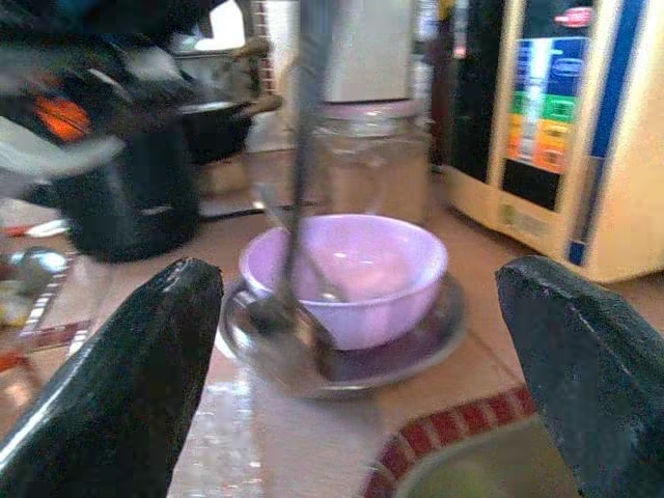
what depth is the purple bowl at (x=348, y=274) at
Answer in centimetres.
approx. 35.1 centimetres
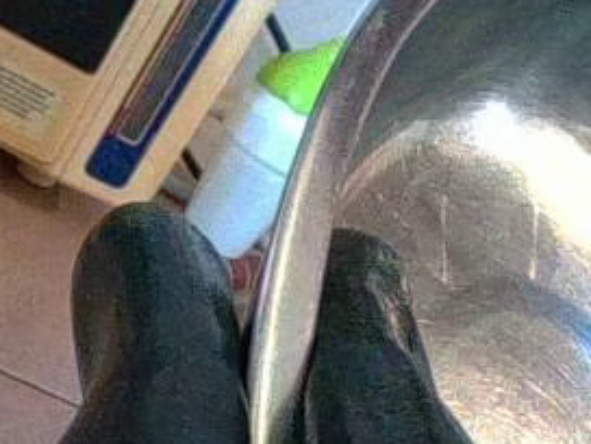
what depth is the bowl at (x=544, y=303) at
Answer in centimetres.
approx. 17.2 centimetres
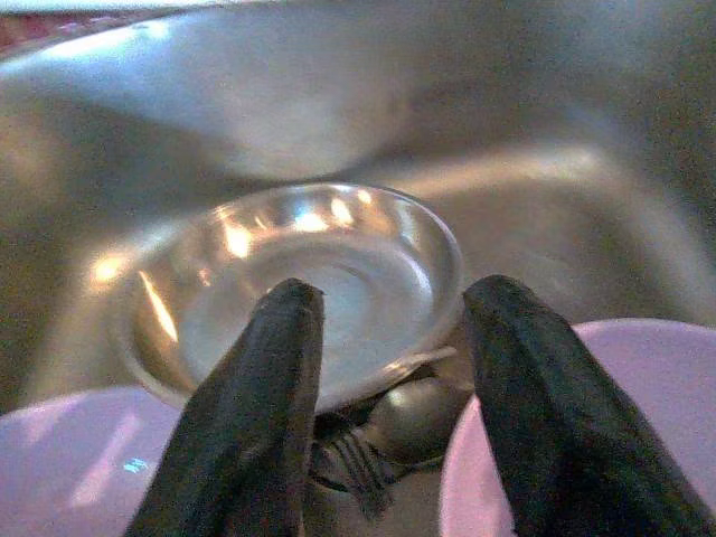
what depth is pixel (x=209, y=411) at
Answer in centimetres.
approx. 6.1 centimetres
